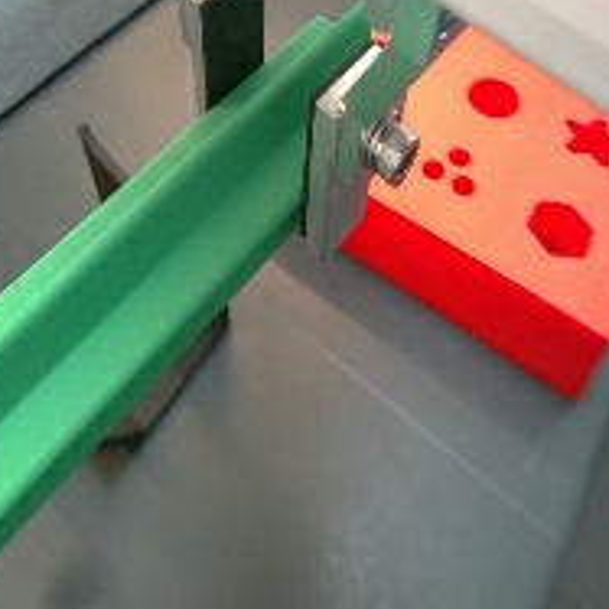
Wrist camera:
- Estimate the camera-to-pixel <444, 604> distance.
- 26.3 cm
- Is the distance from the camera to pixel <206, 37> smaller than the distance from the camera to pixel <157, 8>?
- Yes
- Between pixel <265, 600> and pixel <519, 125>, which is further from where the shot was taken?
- Pixel <519, 125>
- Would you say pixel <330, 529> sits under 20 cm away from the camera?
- No
